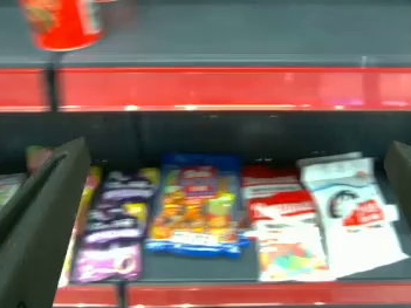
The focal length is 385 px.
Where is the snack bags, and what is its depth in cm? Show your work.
Position in the image: (195, 204)
Opposite edges: (157, 200), (240, 209)
Span in pixels = sqrt((240 - 157)^2 + (209 - 200)^2) = 83 px
Actual span ≈ 16.0 cm
Distance from the camera = focal length * actual span / span in pixels = 385 * 16.0 / 83 = 74.2 cm
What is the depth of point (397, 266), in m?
0.676
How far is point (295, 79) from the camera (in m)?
0.361
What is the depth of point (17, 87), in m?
0.366
